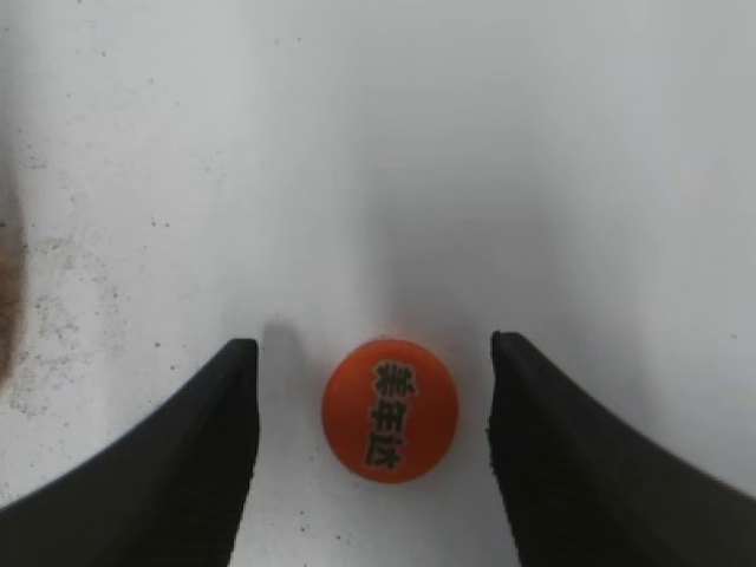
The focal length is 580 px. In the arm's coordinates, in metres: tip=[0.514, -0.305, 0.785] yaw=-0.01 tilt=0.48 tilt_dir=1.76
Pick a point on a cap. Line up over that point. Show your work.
Cap: at (390, 409)
Spot straight below the gripper: (375, 383)
Gap right in the image ~ 0.003 m
Gap up in the image ~ -0.004 m
Image right, in the arm's axes = (cos(yaw), sin(yaw)) = (cos(-0.01), sin(-0.01)) = (1.000, -0.010)
Image up, in the arm's axes = (-sin(yaw), cos(yaw)) = (0.010, 1.000)
Move = gap right * image right + gap up * image up = 0.003 * (1.000, -0.010) + (-0.004) * (0.010, 1.000) = (0.003, -0.004) m
New position = tip + move = (0.514, -0.305) + (0.003, -0.004) = (0.517, -0.309) m
Distance to move = sqrt(0.003**2 + (-0.004)**2) = 0.005 m
Lined up already (within 0.02 m)? 0.005 < 0.02, so yes
